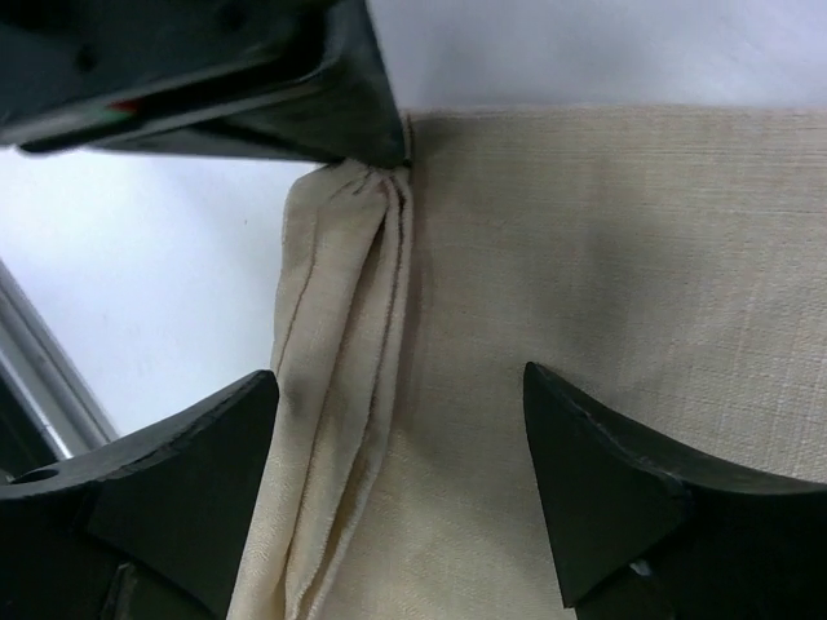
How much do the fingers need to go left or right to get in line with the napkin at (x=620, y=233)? 5.9 centimeters right.
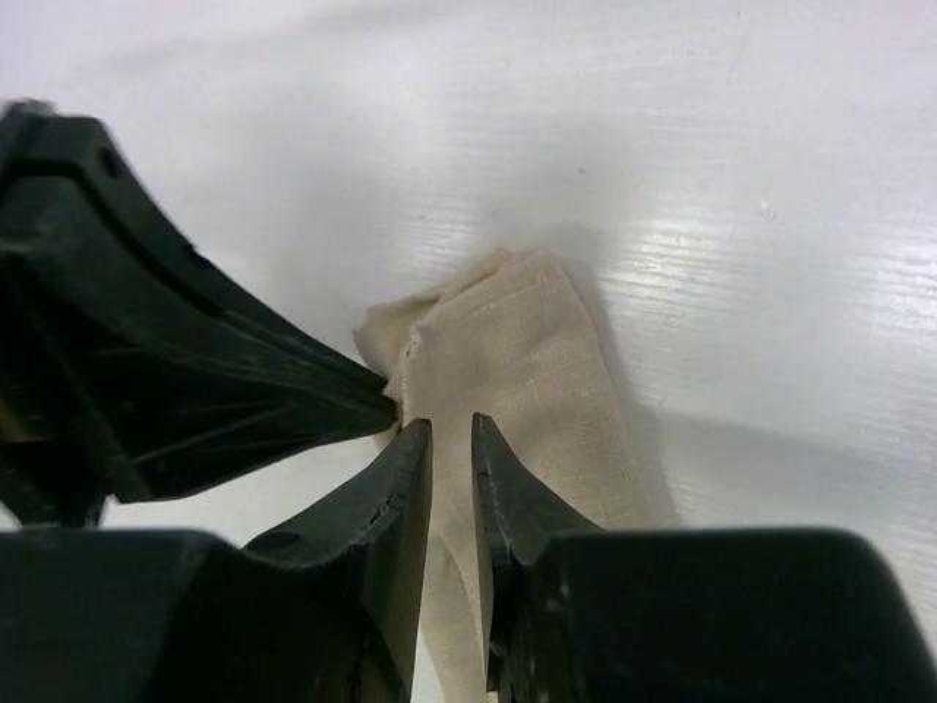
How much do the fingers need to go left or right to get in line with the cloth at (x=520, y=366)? 2.2 centimeters right.
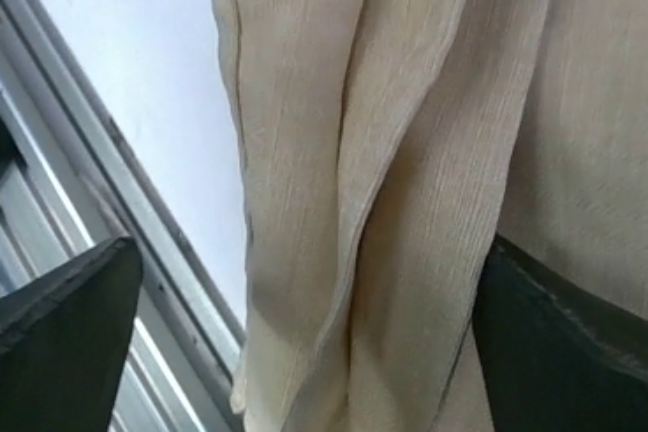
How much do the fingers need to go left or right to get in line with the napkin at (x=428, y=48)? 2.5 centimeters right.
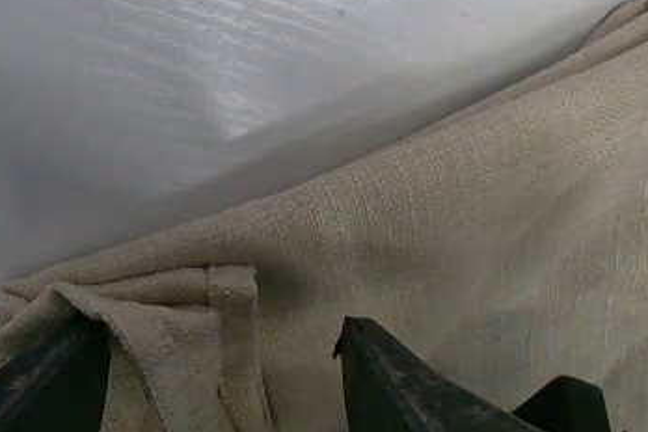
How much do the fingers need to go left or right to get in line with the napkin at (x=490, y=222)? 6.3 centimeters right.
